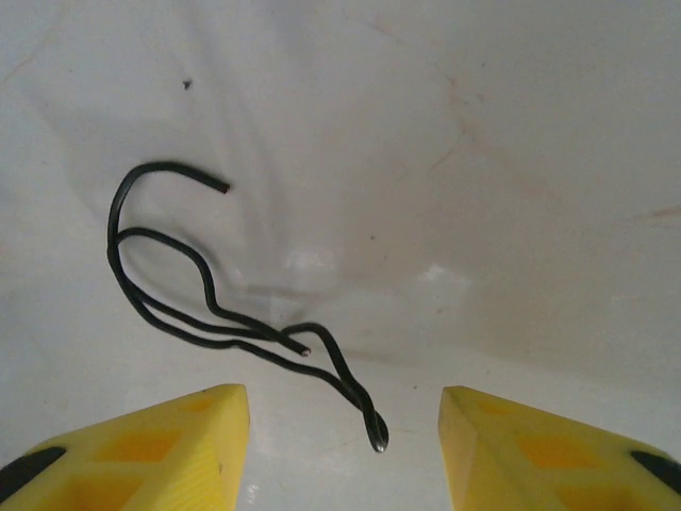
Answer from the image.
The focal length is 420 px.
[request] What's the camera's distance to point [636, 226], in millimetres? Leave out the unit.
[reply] 79
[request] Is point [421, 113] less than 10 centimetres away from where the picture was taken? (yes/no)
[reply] Yes
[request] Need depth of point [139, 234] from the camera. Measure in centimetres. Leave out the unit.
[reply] 12.7
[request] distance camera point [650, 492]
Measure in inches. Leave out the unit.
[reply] 2.2
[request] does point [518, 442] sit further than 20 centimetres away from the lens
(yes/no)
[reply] No
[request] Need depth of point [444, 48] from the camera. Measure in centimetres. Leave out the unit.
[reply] 7.7
